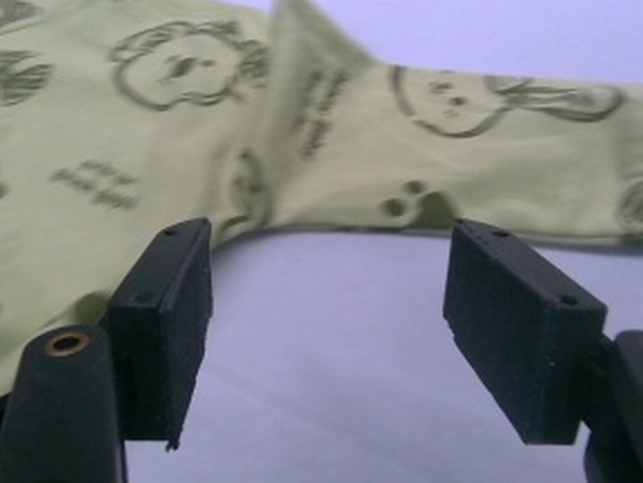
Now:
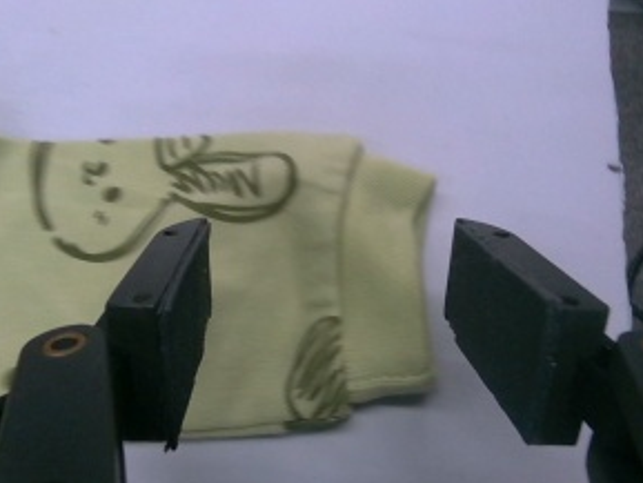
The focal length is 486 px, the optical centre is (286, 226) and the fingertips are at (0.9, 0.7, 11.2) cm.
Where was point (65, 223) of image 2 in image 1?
[423, 113]
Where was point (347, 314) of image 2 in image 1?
out of view
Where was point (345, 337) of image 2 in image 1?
out of view
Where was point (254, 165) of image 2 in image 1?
[585, 90]
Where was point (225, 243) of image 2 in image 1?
[558, 134]
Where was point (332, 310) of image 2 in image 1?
out of view
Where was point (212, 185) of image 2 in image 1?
[540, 102]
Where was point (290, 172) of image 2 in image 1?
[616, 94]
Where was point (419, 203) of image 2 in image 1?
out of view
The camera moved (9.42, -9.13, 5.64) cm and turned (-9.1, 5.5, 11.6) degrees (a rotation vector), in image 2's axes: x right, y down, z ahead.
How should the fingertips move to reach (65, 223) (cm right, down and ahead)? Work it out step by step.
Match in image 1: (423, 113)
Lens distortion: small
Corrected for the turn = (423, 113) rotated by (9.1, -5.5, -11.6) degrees = (346, 9)
Disparity in x = 346 - 65 = 281 px
Pixels from centre = 346 - 286 = 60 px
Depth = (focal length * move right - pixels from centre * move ahead) / disparity = (486 * 9.42 - 60 * 5.64) / 281 = (4578.12 - 338.4) / 281 = 4239.72 / 281 = 15.1 cm
Right of the camera = (x - centre x) * depth / focal length = (65 - 286) * 15.1 / 486 = -6.9 cm
Down from the camera = (y - centre y) * depth / focal length = (223 - 226) * 15.1 / 486 = -0.1 cm
Offset = (right, down, depth) - fingertips = (-6.9, -0.1, 15.1) - (0.9, 0.7, 11.2) = (-7.8, -0.8, 3.9) cm
Between the fingers? no
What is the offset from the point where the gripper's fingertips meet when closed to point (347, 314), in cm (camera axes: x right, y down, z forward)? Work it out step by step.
Match in image 1: out of view, so can't triangulate
Depth by eye ≈ 12.1 cm
Right of the camera = (x - centre x) * depth / focal length = (347 - 286) * 12.1 / 486 = 1.5 cm
Down from the camera = (y - centre y) * depth / focal length = (314 - 226) * 12.1 / 486 = 2.2 cm
Offset = (right, down, depth) - fingertips = (1.5, 2.2, 12.1) - (0.9, 0.7, 11.2) = (0.6, 1.5, 0.9) cm
Between the fingers? maybe
